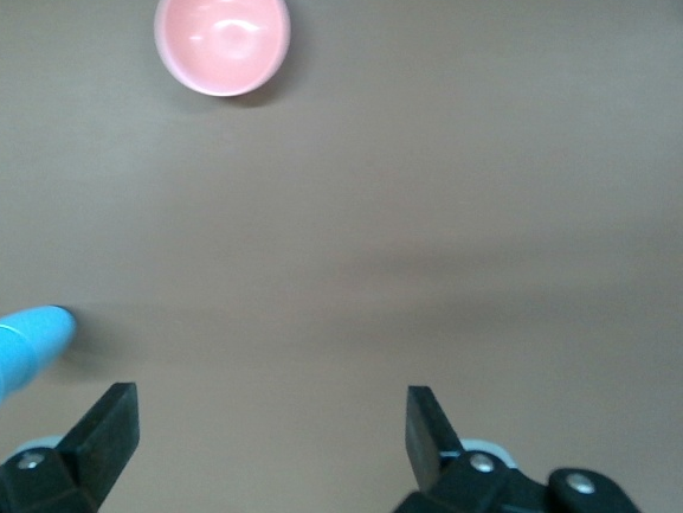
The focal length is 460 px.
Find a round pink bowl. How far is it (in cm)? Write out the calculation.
Position in the image: (221, 20)
Edge pixels: (155, 29), (289, 29)
Span in pixels = 289 - 155 = 134 px
Actual span ≈ 14.1 cm
Distance = focal length * actual span / span in pixels = 460 * 14.1 / 134 = 48.4 cm
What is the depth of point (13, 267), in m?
0.578
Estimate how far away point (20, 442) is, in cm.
61.4
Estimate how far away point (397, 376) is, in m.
0.587
